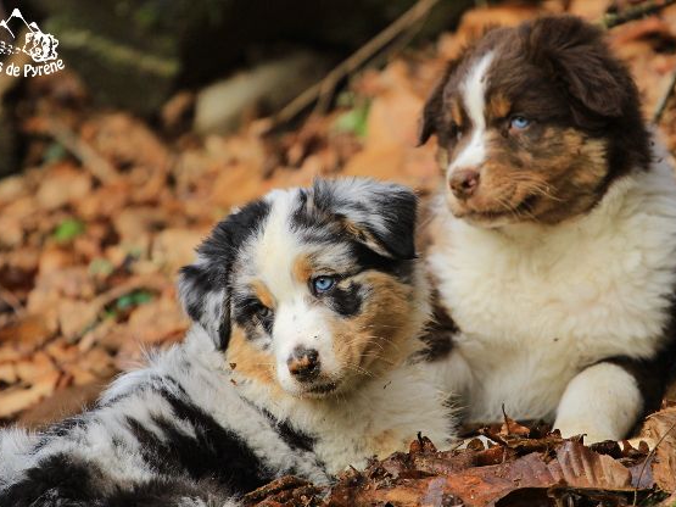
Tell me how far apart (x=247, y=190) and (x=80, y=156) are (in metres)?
2.67

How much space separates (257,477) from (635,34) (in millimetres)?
5930

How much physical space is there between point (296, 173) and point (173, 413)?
6.02 m

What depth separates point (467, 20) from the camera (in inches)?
372

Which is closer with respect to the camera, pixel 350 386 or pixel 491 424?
pixel 350 386

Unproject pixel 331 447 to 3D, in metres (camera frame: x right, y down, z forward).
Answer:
(-0.03, 0.85, 4.09)

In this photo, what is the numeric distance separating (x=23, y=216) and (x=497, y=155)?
6829mm

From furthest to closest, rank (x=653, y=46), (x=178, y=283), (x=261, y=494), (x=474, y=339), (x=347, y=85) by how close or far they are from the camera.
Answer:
(x=347, y=85), (x=653, y=46), (x=474, y=339), (x=178, y=283), (x=261, y=494)

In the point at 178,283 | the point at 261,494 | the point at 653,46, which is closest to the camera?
the point at 261,494

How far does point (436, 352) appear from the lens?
207 inches

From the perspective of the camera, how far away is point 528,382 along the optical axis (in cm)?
524

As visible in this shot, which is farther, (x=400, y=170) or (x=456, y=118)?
(x=400, y=170)

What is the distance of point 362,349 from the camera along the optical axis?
13.2ft

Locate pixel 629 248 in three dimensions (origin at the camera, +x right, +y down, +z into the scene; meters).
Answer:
(1.58, -0.03, 5.03)

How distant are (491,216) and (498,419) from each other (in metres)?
1.21

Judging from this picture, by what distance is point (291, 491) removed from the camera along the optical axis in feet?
12.2

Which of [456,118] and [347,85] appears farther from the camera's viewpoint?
[347,85]

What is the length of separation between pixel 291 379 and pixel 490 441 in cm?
96

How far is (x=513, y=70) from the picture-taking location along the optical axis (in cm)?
499

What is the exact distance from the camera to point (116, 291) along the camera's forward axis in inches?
314

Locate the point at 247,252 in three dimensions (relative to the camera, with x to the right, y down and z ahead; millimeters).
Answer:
(-402, -3, 4175)

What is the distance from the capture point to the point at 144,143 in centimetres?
1136

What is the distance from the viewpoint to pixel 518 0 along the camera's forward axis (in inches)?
369
